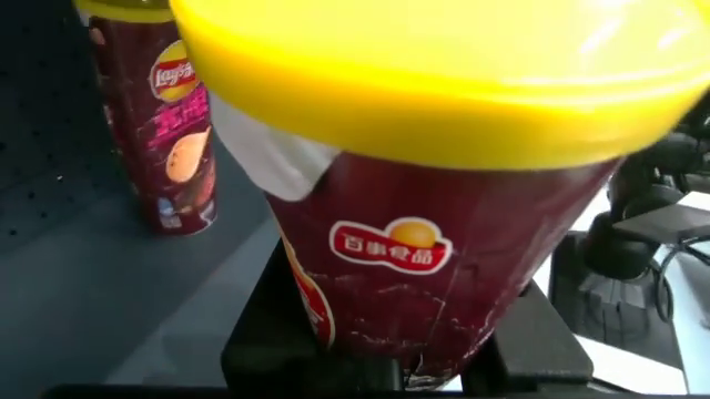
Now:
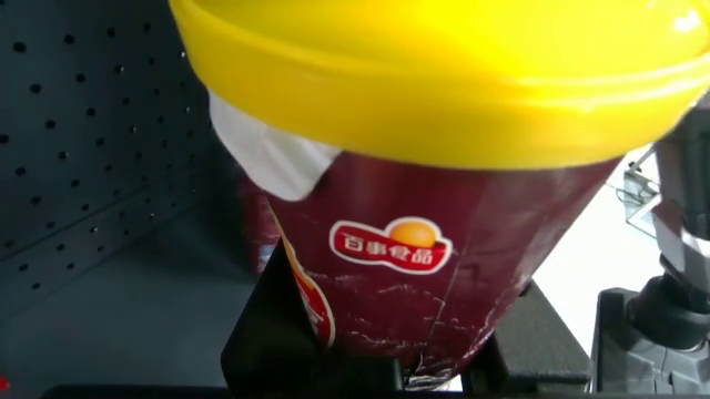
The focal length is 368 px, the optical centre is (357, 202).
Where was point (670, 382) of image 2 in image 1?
[617, 310]
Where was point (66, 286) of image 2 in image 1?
out of view
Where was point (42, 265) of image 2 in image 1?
out of view
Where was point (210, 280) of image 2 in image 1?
[136, 254]
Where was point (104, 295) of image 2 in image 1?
[21, 277]
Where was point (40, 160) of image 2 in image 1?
out of view
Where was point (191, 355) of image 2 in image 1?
[113, 324]
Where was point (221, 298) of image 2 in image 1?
[147, 269]
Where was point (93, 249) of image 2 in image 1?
[5, 234]
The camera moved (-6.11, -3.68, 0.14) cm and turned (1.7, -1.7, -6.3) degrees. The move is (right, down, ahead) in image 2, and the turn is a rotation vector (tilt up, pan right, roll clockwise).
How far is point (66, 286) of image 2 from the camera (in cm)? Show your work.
Match in image 1: out of view, so can't triangulate
Estimated depth ≈ 29.7 cm
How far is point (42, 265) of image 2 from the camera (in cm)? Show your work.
Match in image 1: out of view, so can't triangulate
Estimated depth ≈ 27.3 cm
